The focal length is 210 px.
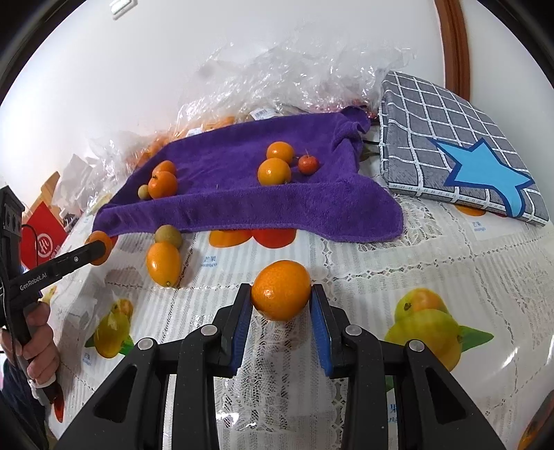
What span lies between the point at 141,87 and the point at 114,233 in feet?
1.482

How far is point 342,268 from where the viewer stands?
0.478ft

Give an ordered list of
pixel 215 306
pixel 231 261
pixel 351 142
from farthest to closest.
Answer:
pixel 351 142
pixel 231 261
pixel 215 306

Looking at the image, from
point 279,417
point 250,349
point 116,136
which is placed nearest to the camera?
point 279,417

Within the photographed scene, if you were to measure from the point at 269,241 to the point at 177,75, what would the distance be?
518 mm

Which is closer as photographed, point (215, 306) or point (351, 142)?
point (215, 306)

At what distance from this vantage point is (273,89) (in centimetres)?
34.5

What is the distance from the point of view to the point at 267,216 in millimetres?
178

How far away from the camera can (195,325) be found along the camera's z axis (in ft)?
0.441

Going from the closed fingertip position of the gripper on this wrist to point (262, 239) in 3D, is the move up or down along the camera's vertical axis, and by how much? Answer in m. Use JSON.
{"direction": "up", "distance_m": 0.033}

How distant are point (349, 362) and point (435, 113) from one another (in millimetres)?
363

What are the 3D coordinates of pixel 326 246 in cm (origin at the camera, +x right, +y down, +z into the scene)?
(3.5, 0.8, 16.3)

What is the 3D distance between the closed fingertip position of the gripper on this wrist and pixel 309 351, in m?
0.040

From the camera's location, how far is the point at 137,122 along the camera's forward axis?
45.8 centimetres

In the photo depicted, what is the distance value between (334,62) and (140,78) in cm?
50.5

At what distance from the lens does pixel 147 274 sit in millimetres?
179

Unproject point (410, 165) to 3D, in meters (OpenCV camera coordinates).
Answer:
(0.131, -0.071, 0.179)

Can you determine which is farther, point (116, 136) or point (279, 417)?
point (116, 136)

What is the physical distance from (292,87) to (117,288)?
0.425 metres

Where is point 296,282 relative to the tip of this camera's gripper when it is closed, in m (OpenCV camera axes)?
(0.006, -0.013, -0.027)

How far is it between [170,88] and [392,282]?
0.613 metres

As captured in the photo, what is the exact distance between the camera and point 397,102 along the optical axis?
238 millimetres

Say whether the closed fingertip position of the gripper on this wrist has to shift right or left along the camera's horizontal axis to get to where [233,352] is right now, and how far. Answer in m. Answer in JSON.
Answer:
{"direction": "left", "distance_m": 0.018}

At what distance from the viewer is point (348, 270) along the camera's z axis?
14.4 centimetres

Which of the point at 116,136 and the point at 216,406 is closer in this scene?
the point at 216,406

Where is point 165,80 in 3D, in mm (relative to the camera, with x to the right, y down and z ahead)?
(-300, -402, 381)

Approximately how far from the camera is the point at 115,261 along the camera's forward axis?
0.203 m
